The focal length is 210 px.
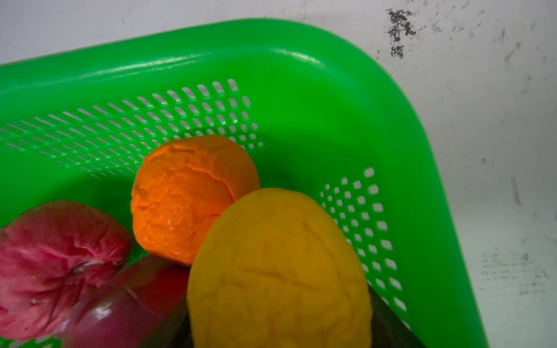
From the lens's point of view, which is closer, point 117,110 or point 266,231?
point 266,231

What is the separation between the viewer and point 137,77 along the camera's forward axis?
0.293ft

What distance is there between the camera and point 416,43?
18.4 centimetres

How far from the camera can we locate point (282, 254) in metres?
0.065

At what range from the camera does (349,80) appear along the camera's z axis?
0.084 metres

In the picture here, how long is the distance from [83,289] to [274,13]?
249mm

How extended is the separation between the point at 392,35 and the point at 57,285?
0.295 m

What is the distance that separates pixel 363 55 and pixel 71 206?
0.591 ft

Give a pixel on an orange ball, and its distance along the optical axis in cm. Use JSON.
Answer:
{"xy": [191, 199], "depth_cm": 9.9}

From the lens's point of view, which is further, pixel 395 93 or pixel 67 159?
pixel 67 159

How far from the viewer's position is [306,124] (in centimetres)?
11.3

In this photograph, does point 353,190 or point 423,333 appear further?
point 353,190

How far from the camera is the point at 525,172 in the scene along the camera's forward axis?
16.4 cm

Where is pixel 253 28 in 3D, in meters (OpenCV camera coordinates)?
(-0.010, -0.057, 0.085)

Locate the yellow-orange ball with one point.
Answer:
(274, 269)

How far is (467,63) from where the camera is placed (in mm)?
179

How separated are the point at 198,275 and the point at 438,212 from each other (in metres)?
0.084

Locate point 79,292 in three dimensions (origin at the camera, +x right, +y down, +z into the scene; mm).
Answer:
(-118, 65, 124)

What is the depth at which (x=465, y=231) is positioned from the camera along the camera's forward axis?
16.1 centimetres
